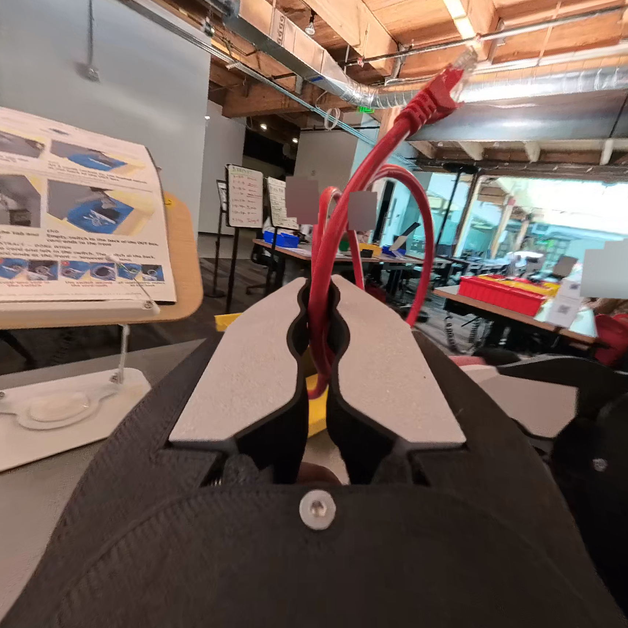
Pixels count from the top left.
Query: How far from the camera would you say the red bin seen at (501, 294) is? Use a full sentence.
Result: Relative to the camera, the red bin seen at (501, 294) sits at a depth of 1.58m.
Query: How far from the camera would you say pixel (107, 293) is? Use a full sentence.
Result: Relative to the camera, pixel (107, 293) sits at a depth of 0.37m.
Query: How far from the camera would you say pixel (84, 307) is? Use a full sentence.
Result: Relative to the camera, pixel (84, 307) sits at a depth of 0.35m.
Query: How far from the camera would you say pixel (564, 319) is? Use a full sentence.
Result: Relative to the camera, pixel (564, 319) sits at a depth of 1.40m.
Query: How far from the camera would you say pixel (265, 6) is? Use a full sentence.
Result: Relative to the camera, pixel (265, 6) sits at a depth of 2.75m.
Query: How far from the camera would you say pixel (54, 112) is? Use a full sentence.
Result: Relative to the camera, pixel (54, 112) sits at a depth of 3.18m.
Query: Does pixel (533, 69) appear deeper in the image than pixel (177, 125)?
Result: nope
